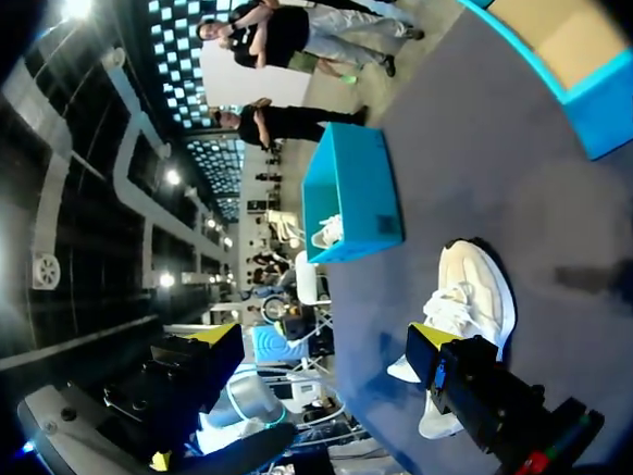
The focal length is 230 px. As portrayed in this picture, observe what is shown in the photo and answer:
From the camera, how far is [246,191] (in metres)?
7.24

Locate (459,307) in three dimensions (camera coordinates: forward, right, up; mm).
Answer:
(227, 171, -83)

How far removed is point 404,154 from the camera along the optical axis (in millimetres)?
453

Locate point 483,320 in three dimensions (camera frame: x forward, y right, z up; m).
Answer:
(0.208, 0.200, -0.099)

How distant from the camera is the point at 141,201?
510.0cm

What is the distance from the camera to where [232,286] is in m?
7.41

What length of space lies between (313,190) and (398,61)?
5.637 feet

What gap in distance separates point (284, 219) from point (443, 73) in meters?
2.68

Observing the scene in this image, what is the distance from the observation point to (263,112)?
1765mm

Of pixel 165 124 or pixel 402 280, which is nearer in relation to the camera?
pixel 402 280

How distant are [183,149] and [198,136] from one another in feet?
2.86

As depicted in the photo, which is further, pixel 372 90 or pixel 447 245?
pixel 372 90

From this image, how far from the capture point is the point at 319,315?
2869mm

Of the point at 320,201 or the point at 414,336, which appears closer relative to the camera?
the point at 414,336

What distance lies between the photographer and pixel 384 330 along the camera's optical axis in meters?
0.55

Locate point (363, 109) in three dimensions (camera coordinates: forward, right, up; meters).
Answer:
(2.259, 0.519, 1.454)

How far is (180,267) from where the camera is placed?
22.346ft

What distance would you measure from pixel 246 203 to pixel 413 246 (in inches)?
287.02

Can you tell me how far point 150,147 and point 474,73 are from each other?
7624 mm

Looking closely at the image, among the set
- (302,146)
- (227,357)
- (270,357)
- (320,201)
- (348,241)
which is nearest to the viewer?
(227,357)

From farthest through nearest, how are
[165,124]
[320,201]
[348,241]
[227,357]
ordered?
[165,124], [320,201], [348,241], [227,357]

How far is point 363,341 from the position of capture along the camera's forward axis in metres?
0.66

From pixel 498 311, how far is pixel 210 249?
8.32 meters
